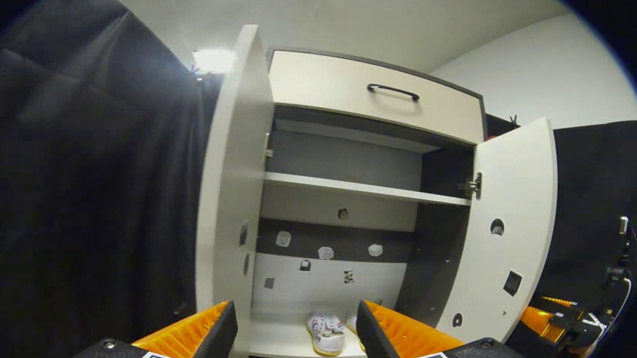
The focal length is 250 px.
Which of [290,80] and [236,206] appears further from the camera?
[290,80]

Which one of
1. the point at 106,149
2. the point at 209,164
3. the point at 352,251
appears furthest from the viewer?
the point at 352,251

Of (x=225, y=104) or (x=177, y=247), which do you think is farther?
(x=177, y=247)

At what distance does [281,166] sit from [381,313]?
620mm

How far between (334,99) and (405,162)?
1.379ft

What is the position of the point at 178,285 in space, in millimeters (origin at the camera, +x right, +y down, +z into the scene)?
(-538, 460, 736)

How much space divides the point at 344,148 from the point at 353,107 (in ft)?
0.925

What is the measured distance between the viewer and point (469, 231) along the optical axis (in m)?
0.480

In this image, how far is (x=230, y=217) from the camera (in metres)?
0.211

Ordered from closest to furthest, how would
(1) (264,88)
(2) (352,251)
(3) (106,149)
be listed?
(1) (264,88) → (3) (106,149) → (2) (352,251)

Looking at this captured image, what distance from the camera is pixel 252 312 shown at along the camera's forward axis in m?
0.609

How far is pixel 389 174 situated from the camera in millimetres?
762

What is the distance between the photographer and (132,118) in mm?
555

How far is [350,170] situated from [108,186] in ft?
2.361

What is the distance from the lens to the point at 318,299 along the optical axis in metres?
0.690

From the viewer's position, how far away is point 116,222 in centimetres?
50.4

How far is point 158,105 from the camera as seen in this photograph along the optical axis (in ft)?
2.248

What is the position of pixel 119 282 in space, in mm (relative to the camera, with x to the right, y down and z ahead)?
(-586, 335, 471)

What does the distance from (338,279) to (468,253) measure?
0.415 m

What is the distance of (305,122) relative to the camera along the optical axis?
0.592 m

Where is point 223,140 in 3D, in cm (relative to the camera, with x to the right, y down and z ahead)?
(-7.4, -3.6, 17.7)

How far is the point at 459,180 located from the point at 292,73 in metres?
0.506

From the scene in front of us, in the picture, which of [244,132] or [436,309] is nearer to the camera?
[244,132]
